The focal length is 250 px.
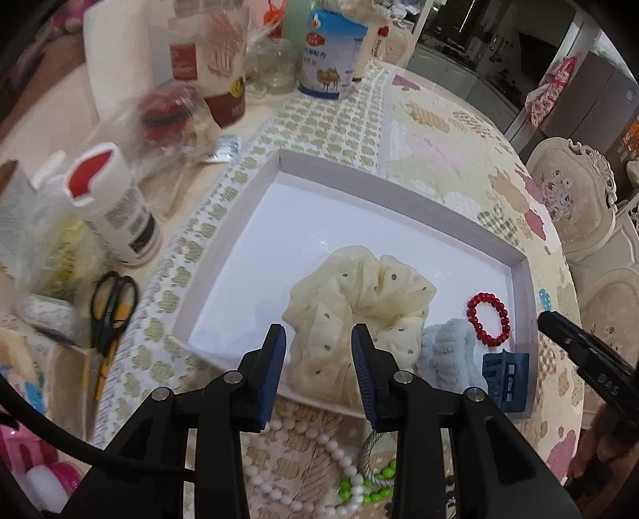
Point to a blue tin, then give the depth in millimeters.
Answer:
(327, 60), 300 millimeters

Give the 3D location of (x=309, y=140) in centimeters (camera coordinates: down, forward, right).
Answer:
(-17.2, 30.0, -1.3)

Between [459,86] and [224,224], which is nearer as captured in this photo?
[224,224]

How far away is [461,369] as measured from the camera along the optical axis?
0.144 metres

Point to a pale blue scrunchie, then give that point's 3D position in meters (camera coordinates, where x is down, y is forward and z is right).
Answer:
[447, 343], at (0.055, 0.155, 0.093)

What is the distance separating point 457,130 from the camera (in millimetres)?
429

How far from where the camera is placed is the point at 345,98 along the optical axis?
15.16 inches

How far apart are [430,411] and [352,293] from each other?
118 millimetres

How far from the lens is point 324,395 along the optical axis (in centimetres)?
14.3

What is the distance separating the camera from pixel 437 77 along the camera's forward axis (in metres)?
2.113

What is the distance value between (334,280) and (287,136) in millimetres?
228

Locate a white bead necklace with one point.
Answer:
(311, 438)

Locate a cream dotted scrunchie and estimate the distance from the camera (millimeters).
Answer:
(360, 299), 173 millimeters

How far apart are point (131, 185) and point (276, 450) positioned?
227 mm

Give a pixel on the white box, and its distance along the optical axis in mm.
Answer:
(399, 191), 242 mm

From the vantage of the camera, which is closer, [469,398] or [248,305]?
[469,398]

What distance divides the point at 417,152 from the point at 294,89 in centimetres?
25.2

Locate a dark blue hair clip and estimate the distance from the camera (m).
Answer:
(505,379), 0.167 m

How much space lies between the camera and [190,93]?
0.188m

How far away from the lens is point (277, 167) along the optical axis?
0.816 feet

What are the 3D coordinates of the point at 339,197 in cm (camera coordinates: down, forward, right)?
(-7.7, 25.6, 2.1)

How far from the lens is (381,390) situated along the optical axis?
0.073m
